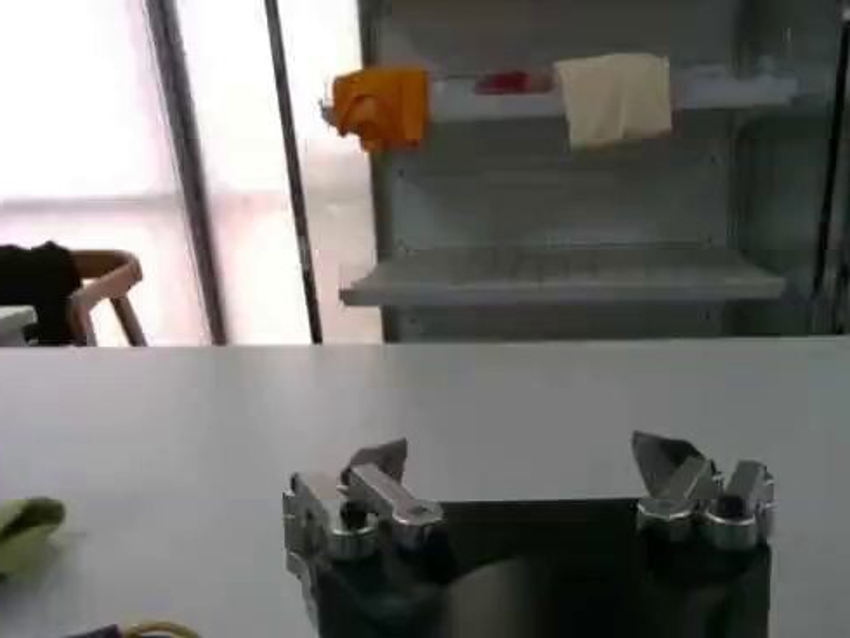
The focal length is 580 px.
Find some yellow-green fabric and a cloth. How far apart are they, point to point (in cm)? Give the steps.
Yellow-green fabric: at (0, 534), depth ≈ 31.7 cm
Cloth: at (613, 85), depth ≈ 104.0 cm
Difference across the image ≈ 73.0 cm
Depth difference = 104.0 − 31.7 = 72.3 cm
Total distance = √(difference across the image² + depth difference²) = √(73.0² + 72.3²) = 102.7 cm
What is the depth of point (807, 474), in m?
0.36
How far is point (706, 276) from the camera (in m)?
1.16
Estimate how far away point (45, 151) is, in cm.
183.6
